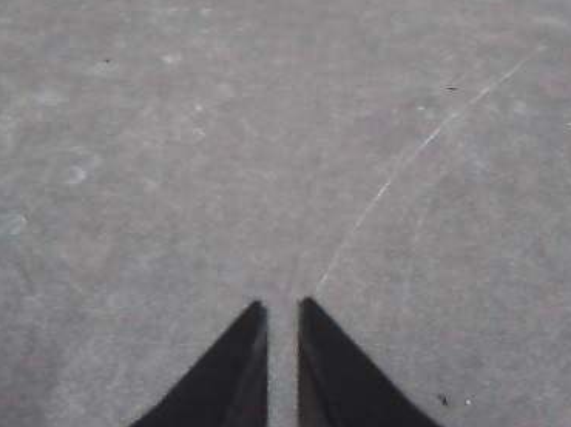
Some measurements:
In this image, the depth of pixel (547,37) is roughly fifty-five centimetres.
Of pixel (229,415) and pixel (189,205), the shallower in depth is pixel (229,415).
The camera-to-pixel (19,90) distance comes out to forty centimetres.
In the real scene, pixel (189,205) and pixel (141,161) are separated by four centimetres, point to point.
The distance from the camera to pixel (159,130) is thirty-eight centimetres.
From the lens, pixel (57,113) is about thirty-nine centimetres away.
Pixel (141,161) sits thirty-six centimetres from the camera.
